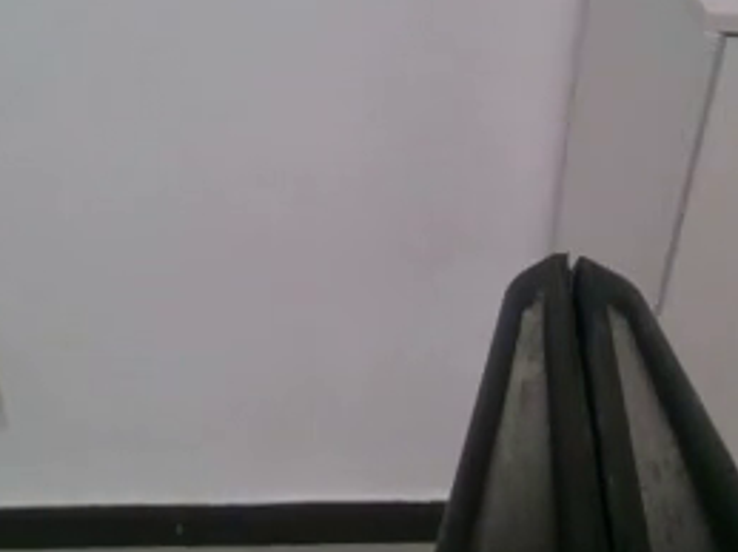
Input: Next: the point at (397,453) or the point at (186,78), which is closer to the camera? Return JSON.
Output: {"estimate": "point at (186,78)"}
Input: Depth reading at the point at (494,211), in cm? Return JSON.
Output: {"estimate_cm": 90.6}
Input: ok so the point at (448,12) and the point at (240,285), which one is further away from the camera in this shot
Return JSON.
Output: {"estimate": "point at (240,285)"}
